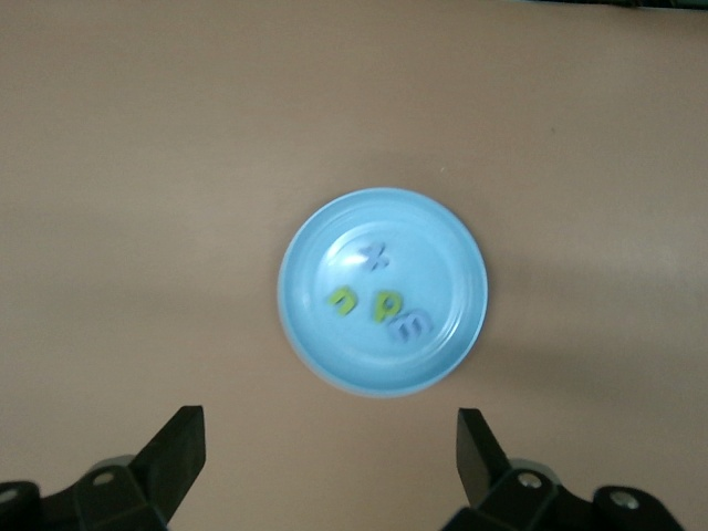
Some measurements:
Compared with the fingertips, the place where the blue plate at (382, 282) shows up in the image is higher.
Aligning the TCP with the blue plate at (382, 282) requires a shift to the right.
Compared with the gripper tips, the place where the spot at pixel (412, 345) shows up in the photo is higher.
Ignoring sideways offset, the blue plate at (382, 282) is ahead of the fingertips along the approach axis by 27cm.
